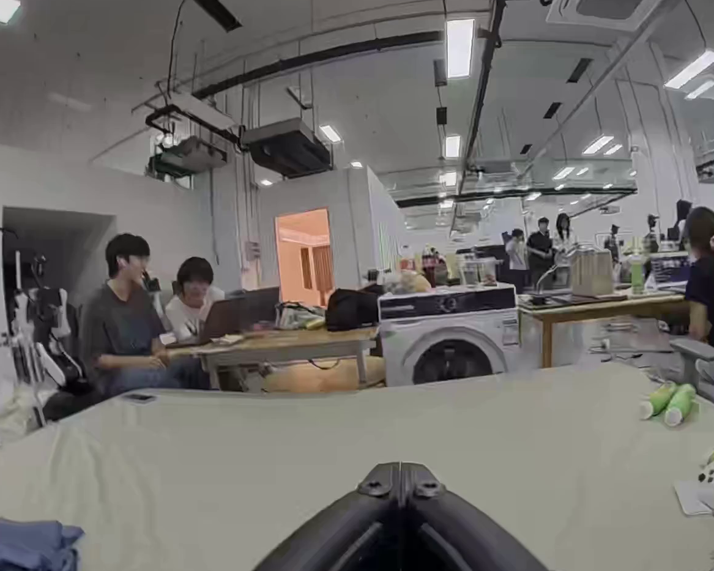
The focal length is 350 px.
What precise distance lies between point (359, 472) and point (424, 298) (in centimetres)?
90.9

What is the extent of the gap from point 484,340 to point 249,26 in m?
5.930

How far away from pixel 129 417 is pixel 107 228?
4734 millimetres

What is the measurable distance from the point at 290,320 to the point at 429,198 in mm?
7498

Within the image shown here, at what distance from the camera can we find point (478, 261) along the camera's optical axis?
1480 millimetres

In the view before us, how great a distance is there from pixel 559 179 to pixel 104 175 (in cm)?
935.1

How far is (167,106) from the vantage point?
397.5 centimetres

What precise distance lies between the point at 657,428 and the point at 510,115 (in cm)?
905.3

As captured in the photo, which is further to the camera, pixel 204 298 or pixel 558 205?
pixel 558 205

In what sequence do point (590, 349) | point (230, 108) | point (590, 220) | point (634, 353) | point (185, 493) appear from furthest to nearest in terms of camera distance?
point (590, 220) → point (230, 108) → point (590, 349) → point (634, 353) → point (185, 493)

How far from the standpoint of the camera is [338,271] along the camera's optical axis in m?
6.473

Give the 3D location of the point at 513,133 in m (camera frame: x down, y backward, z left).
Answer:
(-3.955, -7.756, -3.844)

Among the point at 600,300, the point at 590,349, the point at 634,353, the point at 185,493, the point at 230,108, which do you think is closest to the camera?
the point at 185,493

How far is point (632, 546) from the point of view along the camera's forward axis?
0.249 metres

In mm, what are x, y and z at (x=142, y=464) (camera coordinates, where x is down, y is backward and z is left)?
(397, -646, 515)

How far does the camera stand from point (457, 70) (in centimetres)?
365.5

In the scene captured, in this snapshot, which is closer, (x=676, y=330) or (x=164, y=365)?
(x=164, y=365)

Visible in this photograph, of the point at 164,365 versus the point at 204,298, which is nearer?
the point at 164,365

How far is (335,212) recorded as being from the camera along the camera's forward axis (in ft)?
21.191

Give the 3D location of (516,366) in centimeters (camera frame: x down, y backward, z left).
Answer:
(33.9, -133.2, -66.7)

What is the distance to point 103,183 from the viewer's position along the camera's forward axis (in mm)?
4135

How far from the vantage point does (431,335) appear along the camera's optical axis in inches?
54.91

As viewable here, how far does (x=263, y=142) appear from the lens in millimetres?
5201
